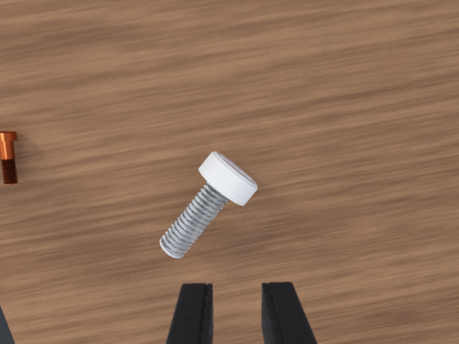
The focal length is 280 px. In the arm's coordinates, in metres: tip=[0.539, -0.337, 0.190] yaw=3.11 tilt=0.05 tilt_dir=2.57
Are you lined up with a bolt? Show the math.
Bolt: at (208, 203)
Where the gripper would land: (224, 204)
Error right in the picture ≈ -0.010 m
Error up in the picture ≈ 0.010 m
Picture right, in the arm's axes = (cos(yaw), sin(yaw)) = (cos(3.11), sin(3.11)) = (-1.000, 0.032)
Picture up, in the arm's axes = (-sin(yaw), cos(yaw)) = (-0.032, -1.000)
Move = error right * picture right + error up * picture up = -0.010 * (-1.000, 0.032) + 0.010 * (-0.032, -1.000) = (0.010, -0.010) m
Target = tip + move = (0.539, -0.337) + (0.010, -0.010) = (0.549, -0.347) m
Length of the move = sqrt(0.010^2 + (-0.010)^2) = 0.014 m
Lined up (within 0.02 m)? 0.014 < 0.02, so yes
